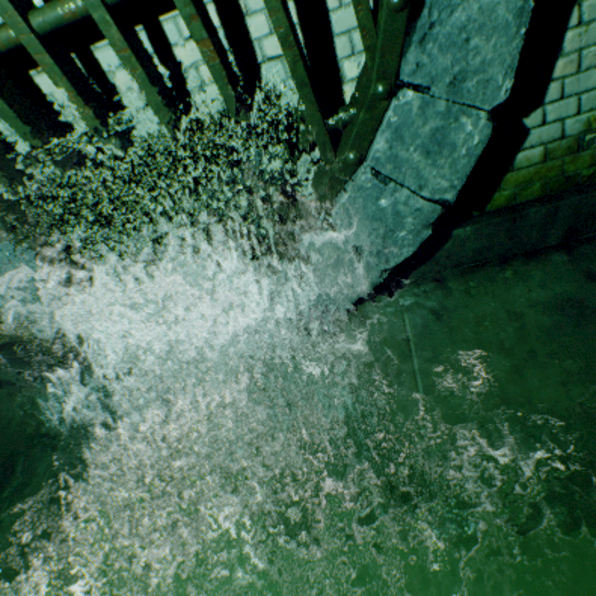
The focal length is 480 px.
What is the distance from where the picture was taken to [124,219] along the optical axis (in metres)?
2.72

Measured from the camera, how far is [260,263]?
2.60 metres

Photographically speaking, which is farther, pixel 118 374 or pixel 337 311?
pixel 118 374

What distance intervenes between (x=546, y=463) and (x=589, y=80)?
67.8 inches

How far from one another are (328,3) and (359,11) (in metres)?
0.34

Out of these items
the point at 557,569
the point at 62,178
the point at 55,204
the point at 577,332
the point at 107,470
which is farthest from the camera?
the point at 107,470

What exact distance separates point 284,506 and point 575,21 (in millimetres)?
2485

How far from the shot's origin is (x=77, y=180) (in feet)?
8.02

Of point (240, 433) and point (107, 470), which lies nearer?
point (240, 433)

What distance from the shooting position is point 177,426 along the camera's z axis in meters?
2.80

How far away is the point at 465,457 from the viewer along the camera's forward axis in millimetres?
2059

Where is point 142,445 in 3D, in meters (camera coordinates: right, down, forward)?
(-0.89, 0.87, 2.82)

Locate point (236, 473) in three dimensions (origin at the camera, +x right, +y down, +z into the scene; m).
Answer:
(-0.31, 0.92, 2.46)

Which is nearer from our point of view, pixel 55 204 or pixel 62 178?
pixel 62 178

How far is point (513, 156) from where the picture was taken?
2410 millimetres

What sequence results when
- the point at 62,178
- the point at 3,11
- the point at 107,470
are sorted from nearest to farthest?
the point at 3,11 < the point at 62,178 < the point at 107,470

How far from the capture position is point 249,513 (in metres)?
2.25

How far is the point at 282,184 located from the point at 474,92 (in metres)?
0.96

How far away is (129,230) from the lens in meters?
2.74

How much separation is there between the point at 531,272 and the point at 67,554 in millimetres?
2817

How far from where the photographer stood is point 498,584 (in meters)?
1.72

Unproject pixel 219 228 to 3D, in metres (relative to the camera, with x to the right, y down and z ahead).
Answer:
(-0.42, -0.37, 2.79)

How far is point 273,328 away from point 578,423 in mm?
1613
